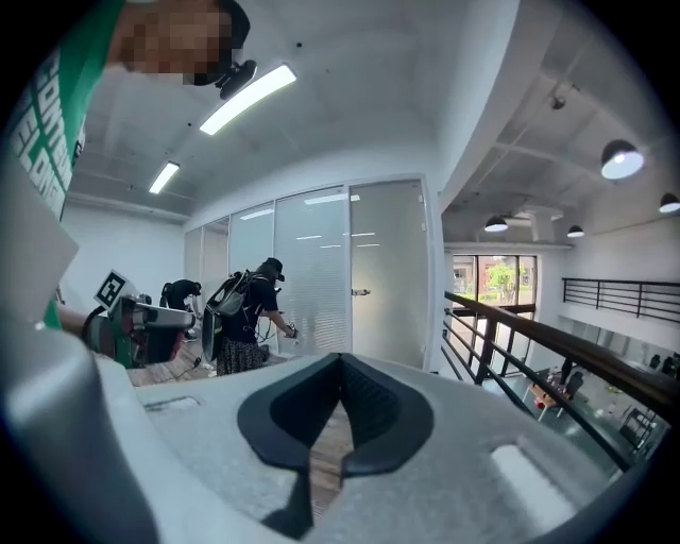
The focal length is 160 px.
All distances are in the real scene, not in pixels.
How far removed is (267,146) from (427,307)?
3517mm

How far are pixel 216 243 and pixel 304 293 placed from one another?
2.224 meters

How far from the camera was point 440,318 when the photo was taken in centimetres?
148.8

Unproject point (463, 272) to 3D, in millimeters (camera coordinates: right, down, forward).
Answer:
(3582, 31, 4132)

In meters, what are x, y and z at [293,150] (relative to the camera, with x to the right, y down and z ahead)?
(-0.767, -1.879, 2.086)

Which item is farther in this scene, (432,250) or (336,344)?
(336,344)

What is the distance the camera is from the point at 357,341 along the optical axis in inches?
72.05

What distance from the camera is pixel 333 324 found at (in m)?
1.893

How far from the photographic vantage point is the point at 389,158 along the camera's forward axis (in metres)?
1.665

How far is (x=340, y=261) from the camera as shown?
73.45 inches

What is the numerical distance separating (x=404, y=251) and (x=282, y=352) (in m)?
2.148

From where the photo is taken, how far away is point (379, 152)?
169.9cm

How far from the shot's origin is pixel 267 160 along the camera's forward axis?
7.379ft

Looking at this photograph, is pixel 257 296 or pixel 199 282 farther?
pixel 199 282

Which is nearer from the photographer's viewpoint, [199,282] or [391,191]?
[391,191]

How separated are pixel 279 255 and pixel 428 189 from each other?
2.024 m

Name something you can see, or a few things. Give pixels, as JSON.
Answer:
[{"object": "glass wall", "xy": [309, 277]}]

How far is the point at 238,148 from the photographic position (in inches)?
88.13
